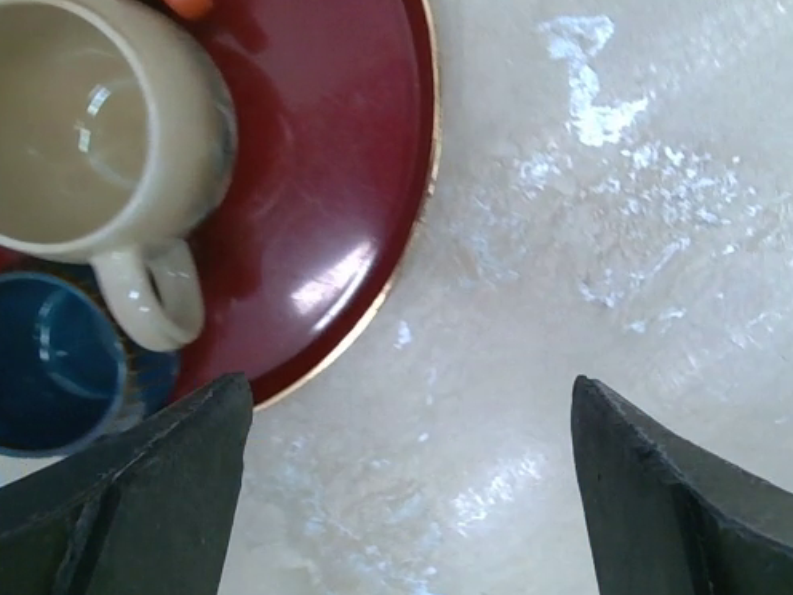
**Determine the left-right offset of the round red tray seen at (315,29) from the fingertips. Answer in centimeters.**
My estimate is 4.9 centimeters to the left.

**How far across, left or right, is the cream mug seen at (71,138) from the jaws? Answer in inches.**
Probably 6.1 inches to the left.

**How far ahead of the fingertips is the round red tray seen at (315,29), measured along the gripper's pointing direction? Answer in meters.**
Roughly 0.200 meters.

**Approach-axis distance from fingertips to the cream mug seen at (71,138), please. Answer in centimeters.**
16.4 centimeters in the pointing direction.

